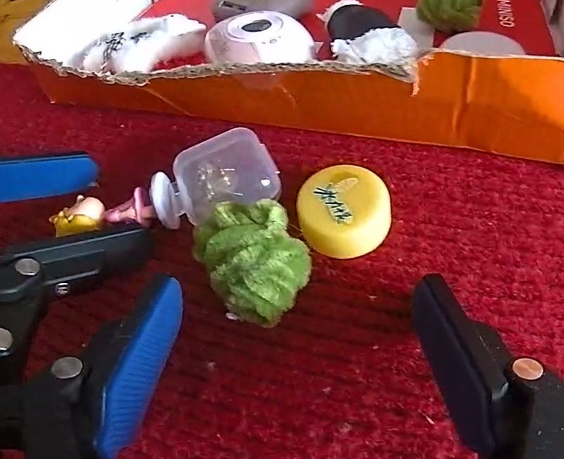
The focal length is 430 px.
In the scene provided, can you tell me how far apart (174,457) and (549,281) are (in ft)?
0.419

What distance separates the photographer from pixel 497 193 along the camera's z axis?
14.2 cm

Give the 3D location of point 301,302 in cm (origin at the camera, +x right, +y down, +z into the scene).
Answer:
(0.6, 2.3, 13.3)

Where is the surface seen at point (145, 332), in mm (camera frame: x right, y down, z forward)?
(-31, 24, 93)

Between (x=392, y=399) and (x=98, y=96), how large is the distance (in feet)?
0.627

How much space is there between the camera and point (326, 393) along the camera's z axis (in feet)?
0.381

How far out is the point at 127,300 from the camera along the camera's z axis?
0.144m

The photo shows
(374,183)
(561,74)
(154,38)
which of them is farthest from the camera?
(154,38)

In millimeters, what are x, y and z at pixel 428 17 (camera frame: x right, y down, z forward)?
(77, -109, 197)

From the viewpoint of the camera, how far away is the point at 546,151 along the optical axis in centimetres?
13.8

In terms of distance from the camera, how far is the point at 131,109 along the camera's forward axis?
0.659 ft

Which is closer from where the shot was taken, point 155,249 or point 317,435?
point 317,435

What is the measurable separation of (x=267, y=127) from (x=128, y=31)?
0.124 metres

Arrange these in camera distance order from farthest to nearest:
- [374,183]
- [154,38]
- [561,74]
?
[154,38], [374,183], [561,74]

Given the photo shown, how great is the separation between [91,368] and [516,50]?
0.638 ft

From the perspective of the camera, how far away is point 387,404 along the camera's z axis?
11.2cm

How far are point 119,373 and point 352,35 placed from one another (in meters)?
0.177

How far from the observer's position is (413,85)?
121mm

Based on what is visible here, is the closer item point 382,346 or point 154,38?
point 382,346

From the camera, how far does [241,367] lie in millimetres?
124

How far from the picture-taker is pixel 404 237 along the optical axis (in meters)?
0.140

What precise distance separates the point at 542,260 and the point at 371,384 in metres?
0.071
